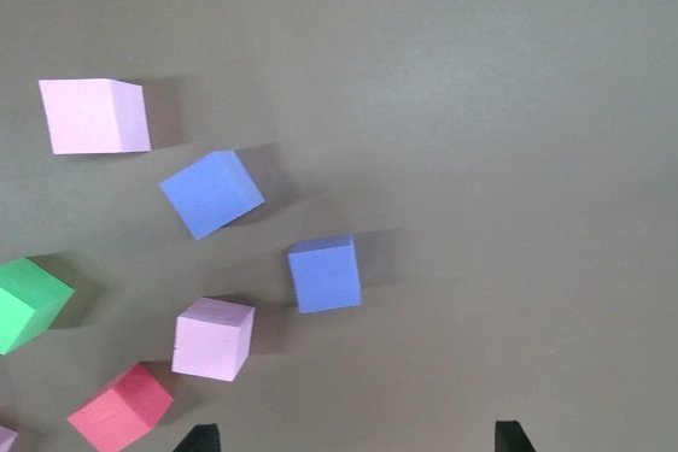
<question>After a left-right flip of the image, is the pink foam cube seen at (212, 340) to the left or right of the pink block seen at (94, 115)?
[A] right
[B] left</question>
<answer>[B]</answer>
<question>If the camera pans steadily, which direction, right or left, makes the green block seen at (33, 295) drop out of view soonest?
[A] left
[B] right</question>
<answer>[B]</answer>
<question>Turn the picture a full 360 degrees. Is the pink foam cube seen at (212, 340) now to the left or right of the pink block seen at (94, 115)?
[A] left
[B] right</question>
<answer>[B]</answer>
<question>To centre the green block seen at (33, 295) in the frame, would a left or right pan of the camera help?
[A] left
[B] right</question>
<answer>[A]</answer>
